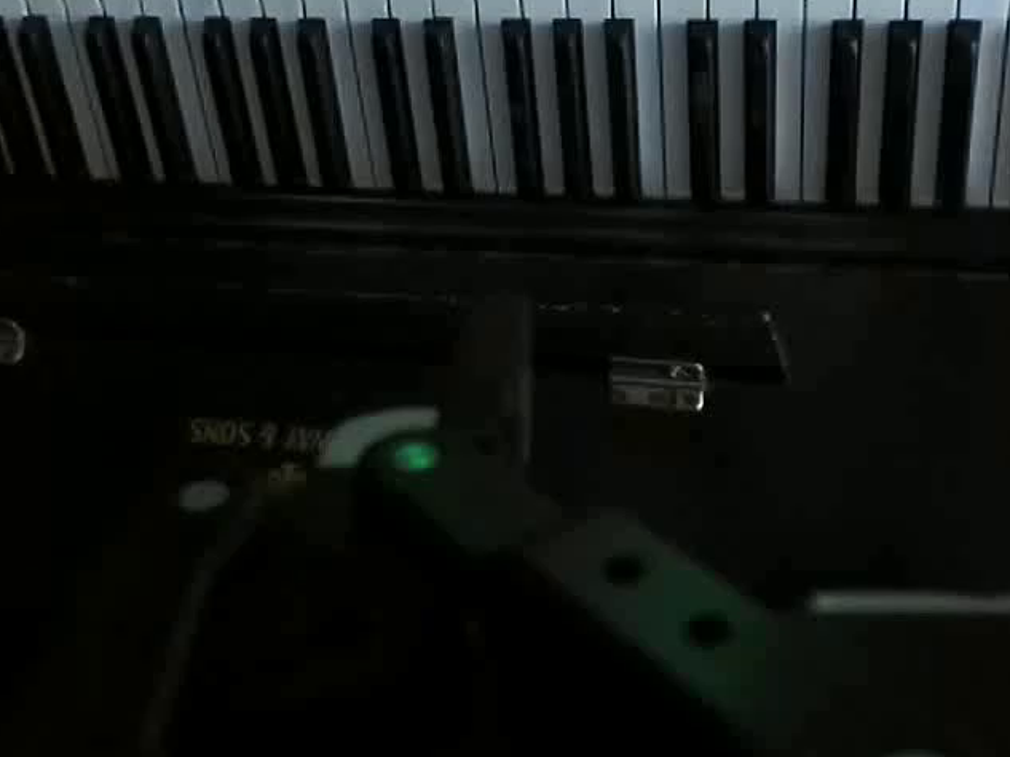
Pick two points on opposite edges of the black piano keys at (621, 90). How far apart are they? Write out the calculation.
Real size ~ 9.8 cm
Opposite edges: (618, 19), (626, 201)
Size in pixels = sqrt((626 - 618)**2 + (201 - 19)**2) = 182 px
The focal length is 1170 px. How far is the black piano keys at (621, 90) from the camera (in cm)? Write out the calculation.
Depth = focal length * real size / size in pixels = 1170 * 9.8 / 182 = 63.0 cm
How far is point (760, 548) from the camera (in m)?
0.51
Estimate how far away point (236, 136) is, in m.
0.66
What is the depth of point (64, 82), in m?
0.66
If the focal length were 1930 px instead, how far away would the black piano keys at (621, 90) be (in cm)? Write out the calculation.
Depth = focal length * real size / size in pixels = 1930 * 9.8 / 182 = 103.9 cm
